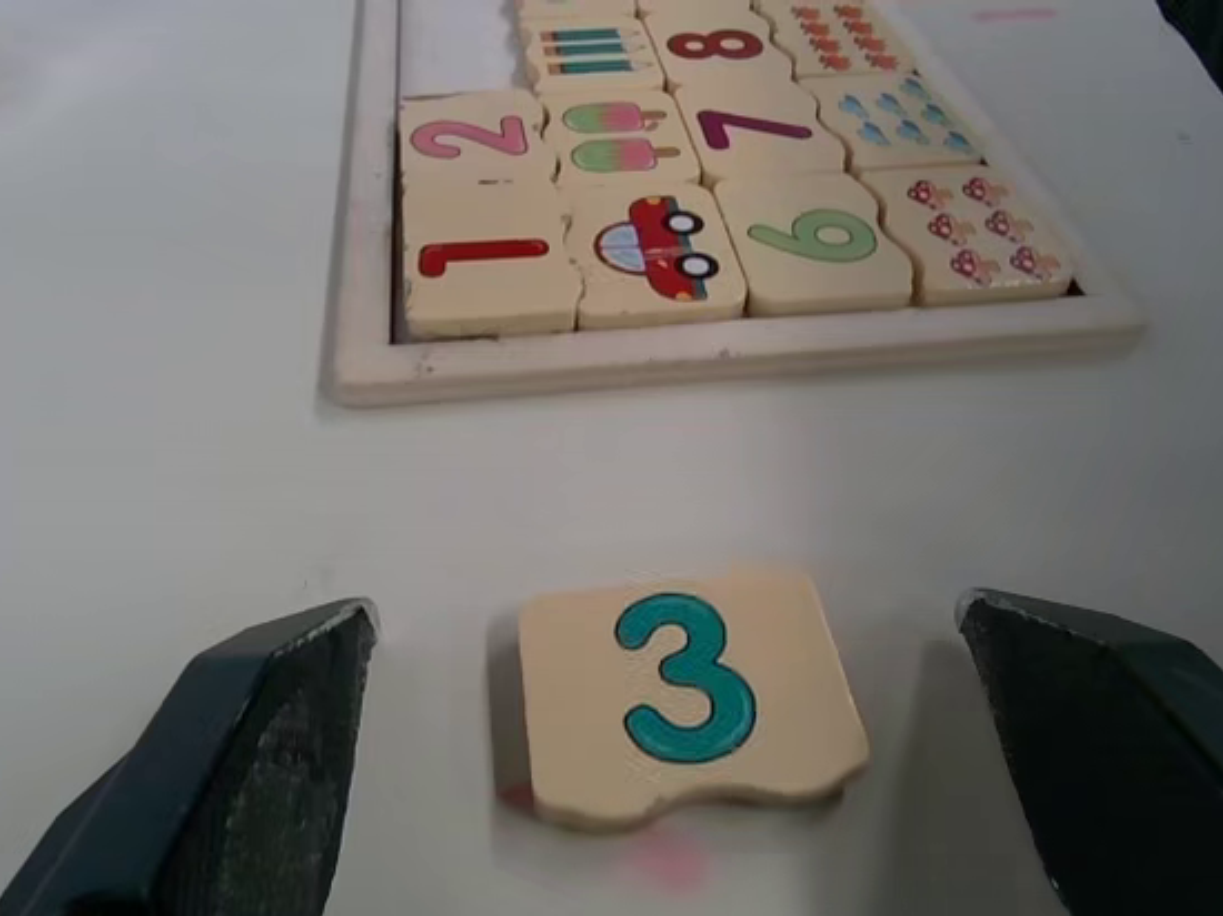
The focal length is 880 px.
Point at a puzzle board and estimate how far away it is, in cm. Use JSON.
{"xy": [739, 316], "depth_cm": 13.7}
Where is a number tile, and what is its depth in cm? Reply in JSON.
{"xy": [488, 272], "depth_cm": 13.7}
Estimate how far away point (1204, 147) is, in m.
0.179
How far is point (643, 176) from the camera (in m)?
0.157
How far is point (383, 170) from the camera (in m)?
0.163
